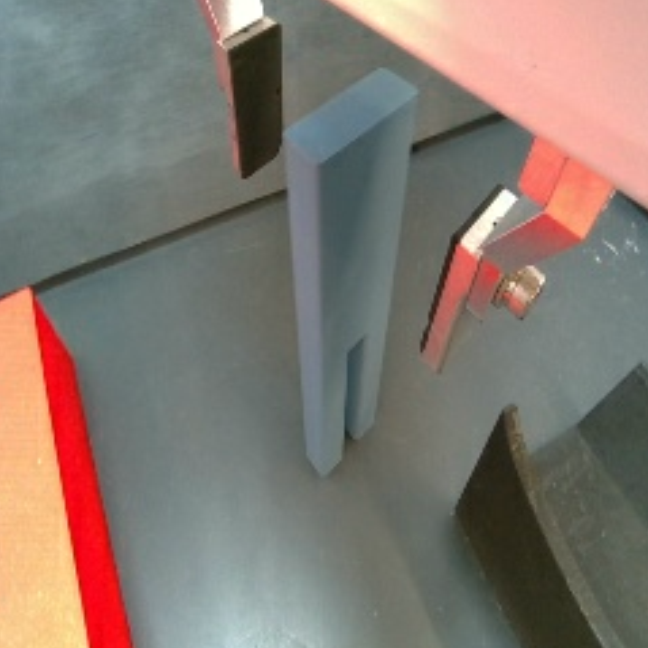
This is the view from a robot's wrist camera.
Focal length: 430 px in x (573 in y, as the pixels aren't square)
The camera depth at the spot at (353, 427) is 23.2cm.
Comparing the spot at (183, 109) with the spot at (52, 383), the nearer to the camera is the spot at (52, 383).
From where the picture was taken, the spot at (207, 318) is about 27.9cm away.
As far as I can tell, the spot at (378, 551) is 20.9cm from the camera.
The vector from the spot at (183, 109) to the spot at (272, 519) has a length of 22.2cm.
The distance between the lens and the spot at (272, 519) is 21.7cm.
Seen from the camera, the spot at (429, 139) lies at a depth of 36.8cm.
